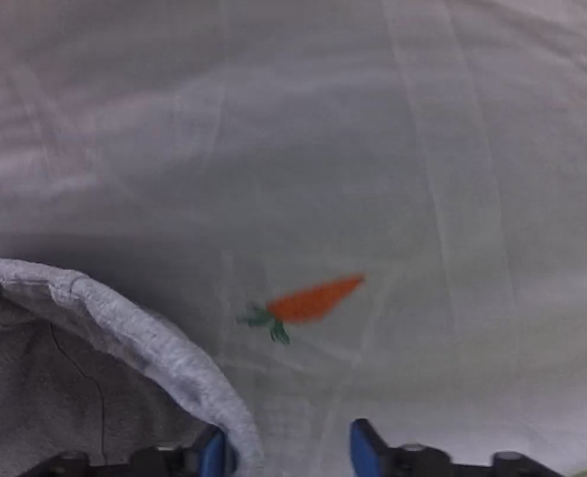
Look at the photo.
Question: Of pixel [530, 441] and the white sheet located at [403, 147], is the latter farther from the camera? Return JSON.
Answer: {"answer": false}

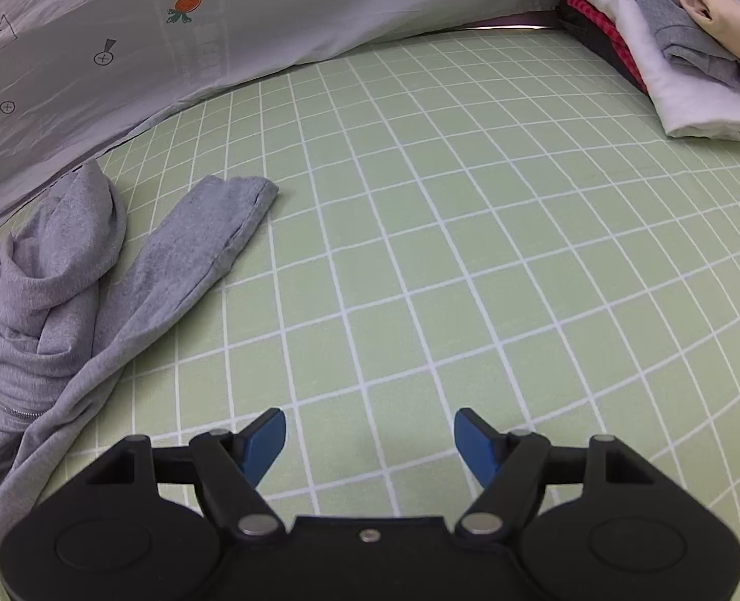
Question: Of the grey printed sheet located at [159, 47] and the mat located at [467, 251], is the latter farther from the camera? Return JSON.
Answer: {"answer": false}

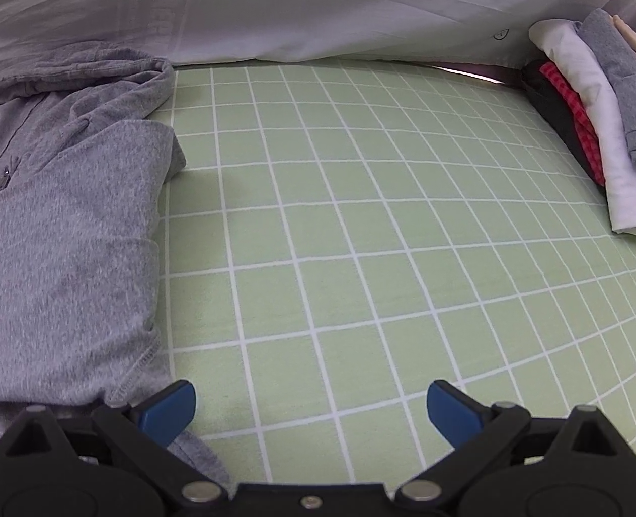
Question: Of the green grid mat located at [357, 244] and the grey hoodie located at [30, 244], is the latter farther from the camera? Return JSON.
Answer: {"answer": false}

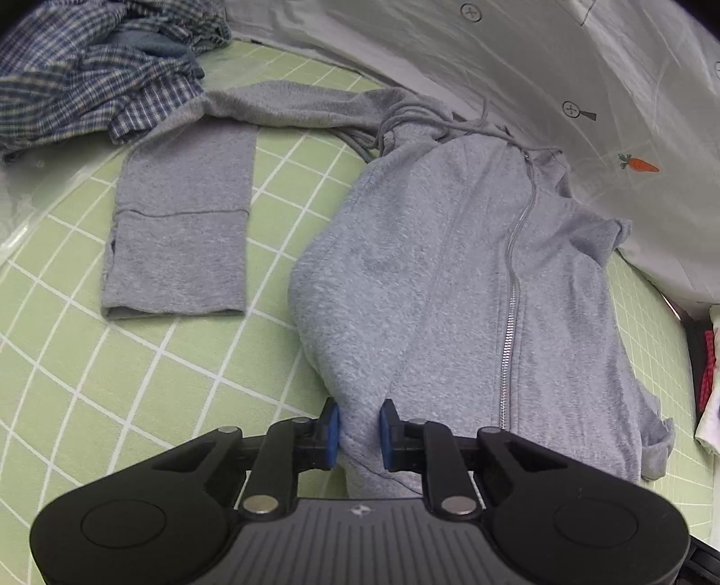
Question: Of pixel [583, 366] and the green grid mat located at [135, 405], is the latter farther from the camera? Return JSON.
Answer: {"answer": false}

